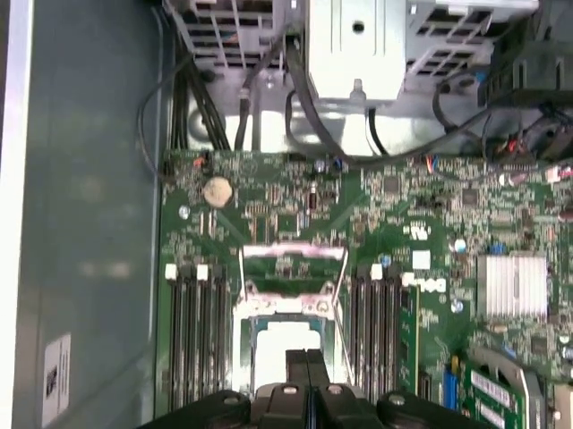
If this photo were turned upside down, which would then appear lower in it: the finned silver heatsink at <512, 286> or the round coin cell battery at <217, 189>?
the round coin cell battery

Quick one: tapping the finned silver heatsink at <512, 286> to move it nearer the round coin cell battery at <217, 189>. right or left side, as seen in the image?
right

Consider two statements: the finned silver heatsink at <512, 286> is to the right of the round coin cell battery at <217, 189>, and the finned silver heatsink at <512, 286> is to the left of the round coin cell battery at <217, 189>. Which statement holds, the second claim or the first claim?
the first claim

